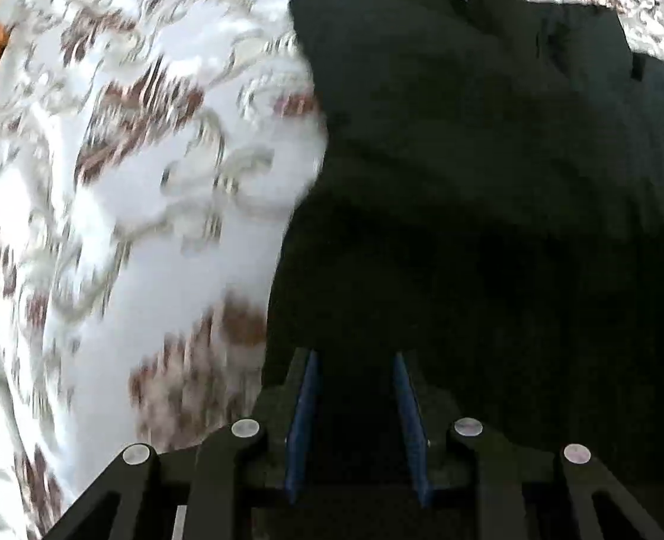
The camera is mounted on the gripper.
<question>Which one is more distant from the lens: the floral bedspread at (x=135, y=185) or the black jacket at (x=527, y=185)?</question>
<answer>The floral bedspread is farther.</answer>
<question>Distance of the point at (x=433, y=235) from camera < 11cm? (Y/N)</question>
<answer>N</answer>
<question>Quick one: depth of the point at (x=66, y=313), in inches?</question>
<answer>Approximately 8.4in.</answer>
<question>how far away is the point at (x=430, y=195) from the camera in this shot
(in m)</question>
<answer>I'd say 0.168m.</answer>
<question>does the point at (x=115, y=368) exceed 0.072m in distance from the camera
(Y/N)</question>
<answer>Y</answer>
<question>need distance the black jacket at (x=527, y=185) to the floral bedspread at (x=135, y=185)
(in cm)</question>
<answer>About 24.6cm apart.</answer>
